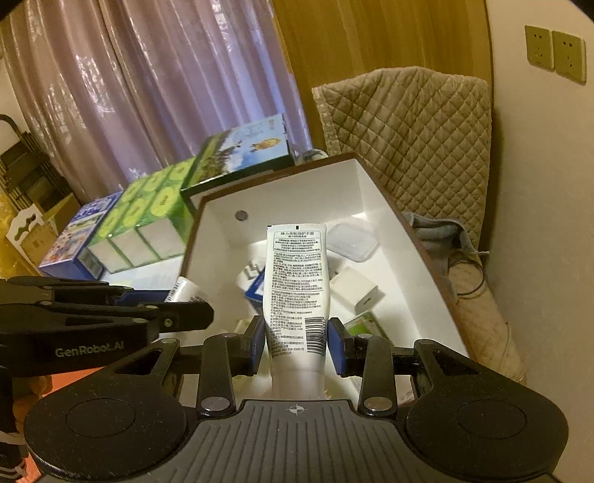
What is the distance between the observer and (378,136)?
539 mm

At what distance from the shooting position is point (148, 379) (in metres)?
0.061

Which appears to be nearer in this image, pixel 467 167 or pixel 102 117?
pixel 467 167

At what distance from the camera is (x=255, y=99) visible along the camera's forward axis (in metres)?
1.224

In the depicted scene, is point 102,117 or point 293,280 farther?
point 102,117

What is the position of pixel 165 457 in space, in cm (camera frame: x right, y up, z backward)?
(-2.4, -3.7, -3.8)

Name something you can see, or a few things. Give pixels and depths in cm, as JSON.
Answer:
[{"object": "white hand-cream tube", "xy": [295, 282], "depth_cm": 16.2}]

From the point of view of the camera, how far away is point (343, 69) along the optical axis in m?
0.495

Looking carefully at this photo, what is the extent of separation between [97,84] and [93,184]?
0.732m

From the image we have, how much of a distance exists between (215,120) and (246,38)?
47.8 cm

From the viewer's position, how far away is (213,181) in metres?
0.433

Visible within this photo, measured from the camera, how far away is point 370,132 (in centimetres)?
53.9

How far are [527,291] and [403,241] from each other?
0.576 metres

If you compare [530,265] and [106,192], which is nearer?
[530,265]

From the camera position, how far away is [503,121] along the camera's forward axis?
493 millimetres

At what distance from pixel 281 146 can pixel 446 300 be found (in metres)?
0.361

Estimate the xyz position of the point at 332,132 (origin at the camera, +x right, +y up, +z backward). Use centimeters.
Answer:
(7.8, 26.4, -54.2)

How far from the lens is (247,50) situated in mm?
1061
